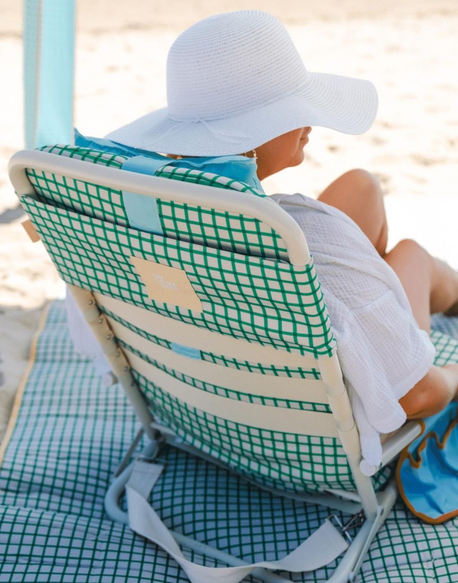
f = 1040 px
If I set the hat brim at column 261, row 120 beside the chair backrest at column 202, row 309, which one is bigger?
the chair backrest
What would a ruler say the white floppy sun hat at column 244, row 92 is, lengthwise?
0.40 meters
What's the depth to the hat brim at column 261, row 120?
1.51 meters
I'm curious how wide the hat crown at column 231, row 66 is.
0.20 meters
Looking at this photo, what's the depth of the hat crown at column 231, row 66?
1.53 meters
